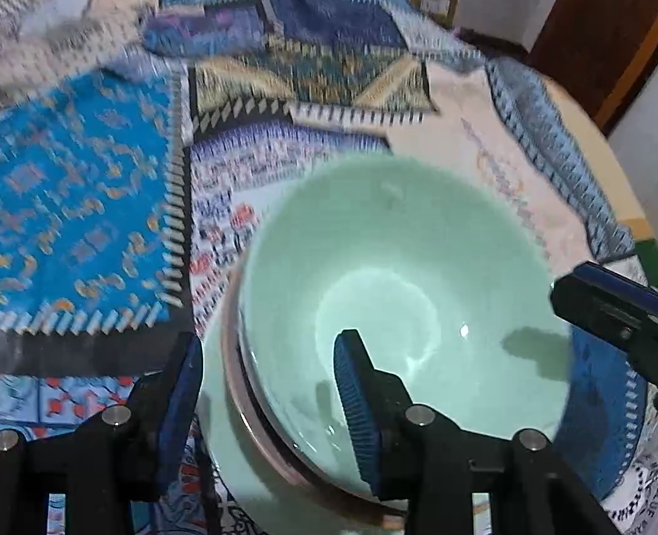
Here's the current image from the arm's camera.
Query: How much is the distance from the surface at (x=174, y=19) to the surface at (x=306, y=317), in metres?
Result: 0.520 m
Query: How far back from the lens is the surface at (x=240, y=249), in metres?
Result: 0.227 m
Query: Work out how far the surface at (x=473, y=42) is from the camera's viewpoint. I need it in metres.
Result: 1.900 m
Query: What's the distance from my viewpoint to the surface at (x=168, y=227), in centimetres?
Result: 23.9 cm
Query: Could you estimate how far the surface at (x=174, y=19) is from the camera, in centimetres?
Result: 44.7 cm
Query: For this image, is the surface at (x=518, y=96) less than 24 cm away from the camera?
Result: No
